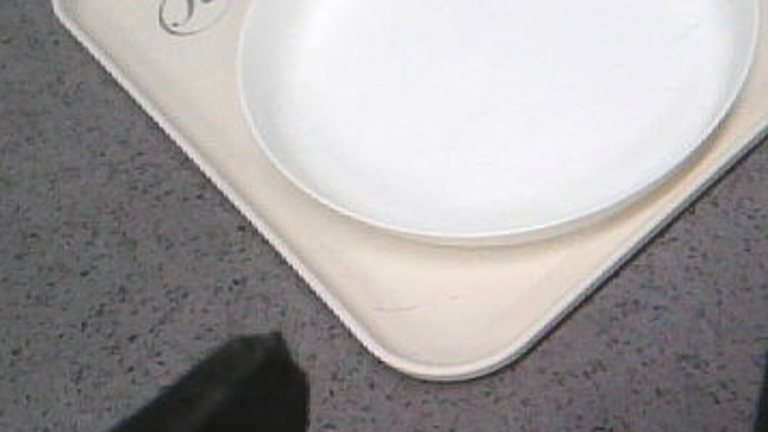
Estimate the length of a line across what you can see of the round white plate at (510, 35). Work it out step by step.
True size ~ 18.1 cm
Edges: (241, 88), (756, 2)
Apparent size = sqrt((756 - 241)**2 + (88 - 2)**2) = 522 px
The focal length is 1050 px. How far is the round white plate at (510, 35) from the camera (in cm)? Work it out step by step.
Depth = focal length * true size / apparent size = 1050 * 18.1 / 522 = 36.4 cm
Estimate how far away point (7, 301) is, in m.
0.354
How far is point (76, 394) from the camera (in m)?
0.330
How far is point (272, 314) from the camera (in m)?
0.337
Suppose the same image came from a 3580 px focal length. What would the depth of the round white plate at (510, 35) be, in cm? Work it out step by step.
Depth = focal length * true size / apparent size = 3580 * 18.1 / 522 = 124.1 cm
